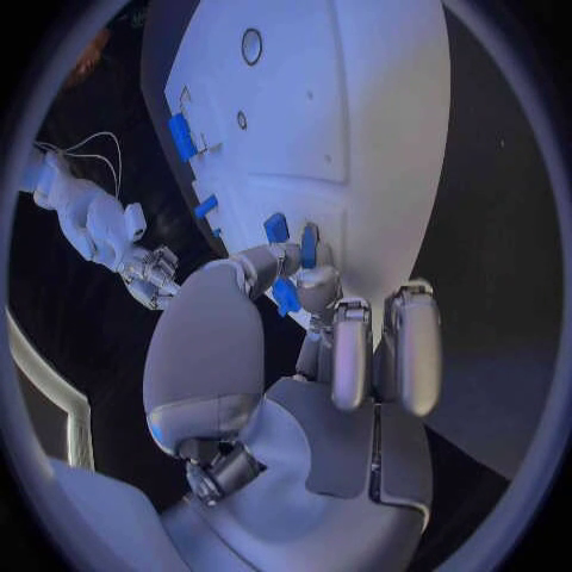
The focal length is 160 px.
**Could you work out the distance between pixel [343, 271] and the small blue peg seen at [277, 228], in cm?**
6.8 cm.

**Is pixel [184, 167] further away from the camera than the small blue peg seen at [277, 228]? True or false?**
True.

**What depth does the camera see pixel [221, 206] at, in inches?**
9.7 in.

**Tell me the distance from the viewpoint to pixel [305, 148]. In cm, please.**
9.1 cm.

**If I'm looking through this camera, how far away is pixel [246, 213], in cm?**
20.1 cm.

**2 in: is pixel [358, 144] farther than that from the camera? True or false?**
True.

